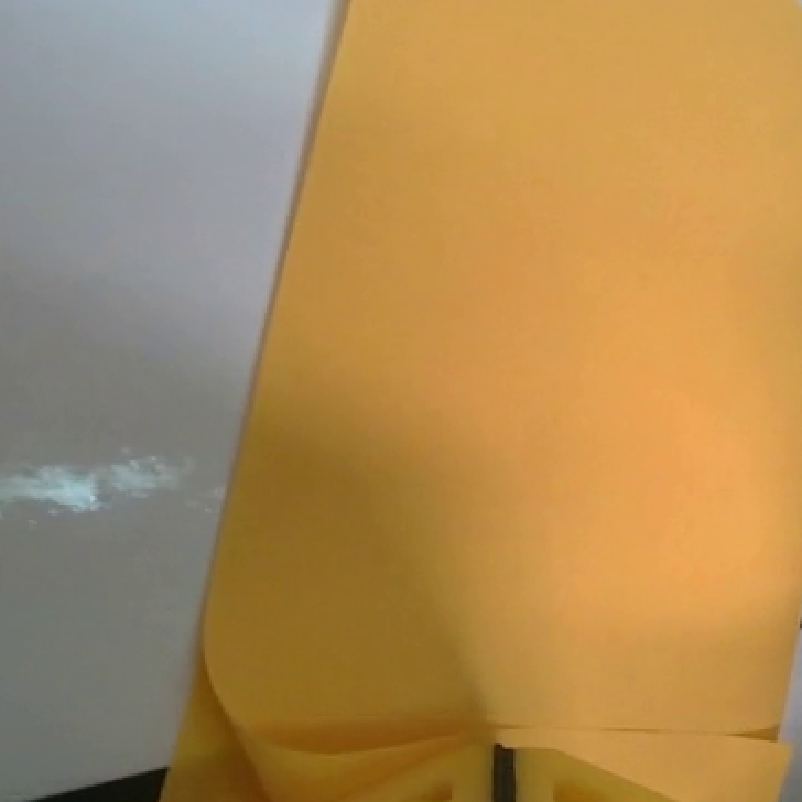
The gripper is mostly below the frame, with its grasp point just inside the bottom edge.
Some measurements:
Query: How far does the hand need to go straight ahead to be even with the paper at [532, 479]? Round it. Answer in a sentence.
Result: In the gripper's forward direction, the gap from the tips to the paper measures 2 centimeters.
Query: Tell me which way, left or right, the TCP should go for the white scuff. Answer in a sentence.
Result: Relative to the gripper, the white scuff is on the left.
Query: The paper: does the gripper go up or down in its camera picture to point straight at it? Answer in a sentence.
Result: Seen from the hand camera, aiming at the paper calls for a shift up.
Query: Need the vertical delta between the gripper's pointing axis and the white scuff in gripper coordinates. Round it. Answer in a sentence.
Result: The up/down move of the end effector in its own frame that lines it up with the white scuff is 4 centimeters up.
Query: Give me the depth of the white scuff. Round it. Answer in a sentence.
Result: Relative to the camera, the white scuff sits at a depth of 7 centimeters.
